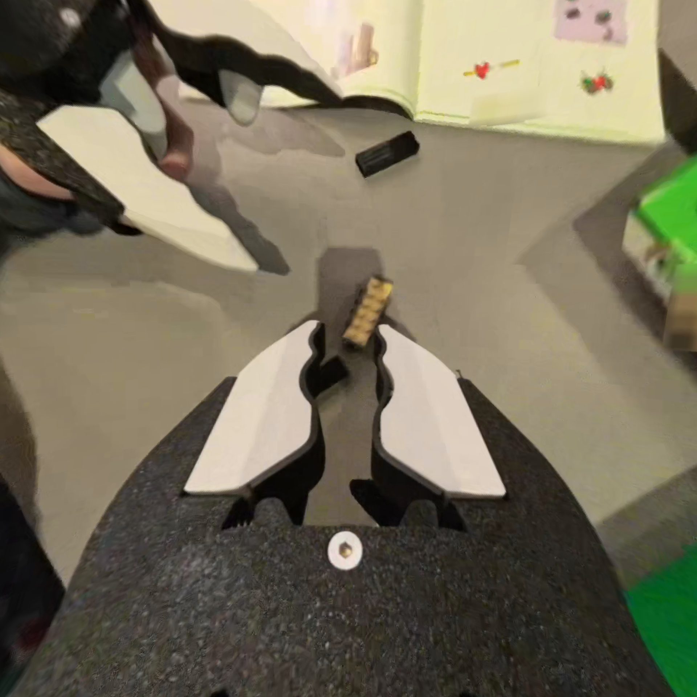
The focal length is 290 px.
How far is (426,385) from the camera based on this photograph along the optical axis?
9.1 cm

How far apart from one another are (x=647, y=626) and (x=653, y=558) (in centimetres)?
5.0

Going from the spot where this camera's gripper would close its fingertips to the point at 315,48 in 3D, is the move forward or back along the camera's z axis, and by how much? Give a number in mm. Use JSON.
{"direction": "forward", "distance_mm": 89}

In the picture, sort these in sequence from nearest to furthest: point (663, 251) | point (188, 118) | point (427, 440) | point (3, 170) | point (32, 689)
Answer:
point (32, 689)
point (427, 440)
point (3, 170)
point (663, 251)
point (188, 118)

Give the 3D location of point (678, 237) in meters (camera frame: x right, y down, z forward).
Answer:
(0.190, -0.064, 0.169)

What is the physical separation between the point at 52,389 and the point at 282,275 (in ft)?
0.590

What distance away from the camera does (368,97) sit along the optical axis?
23.8 centimetres

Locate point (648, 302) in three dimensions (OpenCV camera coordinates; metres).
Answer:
(0.229, -0.035, 0.224)

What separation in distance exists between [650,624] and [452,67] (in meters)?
0.407

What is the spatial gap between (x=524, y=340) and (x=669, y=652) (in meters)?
0.181

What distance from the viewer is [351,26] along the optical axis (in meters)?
0.228

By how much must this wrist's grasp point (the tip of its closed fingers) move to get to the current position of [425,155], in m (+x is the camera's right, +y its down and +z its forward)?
(0.061, -0.144, 0.090)

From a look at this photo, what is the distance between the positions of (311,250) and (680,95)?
0.338 meters

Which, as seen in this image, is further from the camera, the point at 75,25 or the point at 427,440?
the point at 75,25

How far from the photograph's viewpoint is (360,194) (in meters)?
0.229

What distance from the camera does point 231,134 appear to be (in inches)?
9.11

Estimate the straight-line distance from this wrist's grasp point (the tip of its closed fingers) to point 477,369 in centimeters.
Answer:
12.1

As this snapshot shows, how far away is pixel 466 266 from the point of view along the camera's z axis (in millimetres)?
224

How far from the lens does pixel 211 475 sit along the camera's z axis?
0.213 feet

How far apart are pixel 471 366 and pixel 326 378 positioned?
0.348ft

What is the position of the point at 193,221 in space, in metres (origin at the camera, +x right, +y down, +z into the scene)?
(-0.067, -0.055, 0.126)

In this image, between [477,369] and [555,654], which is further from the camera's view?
[477,369]

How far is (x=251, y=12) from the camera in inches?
5.24

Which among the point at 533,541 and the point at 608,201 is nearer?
the point at 533,541

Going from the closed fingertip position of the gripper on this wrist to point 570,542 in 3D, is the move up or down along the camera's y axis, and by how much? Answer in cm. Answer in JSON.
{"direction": "down", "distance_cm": 4.6}

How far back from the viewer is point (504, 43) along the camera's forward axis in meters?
0.244

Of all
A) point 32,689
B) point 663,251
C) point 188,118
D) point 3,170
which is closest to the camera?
point 32,689
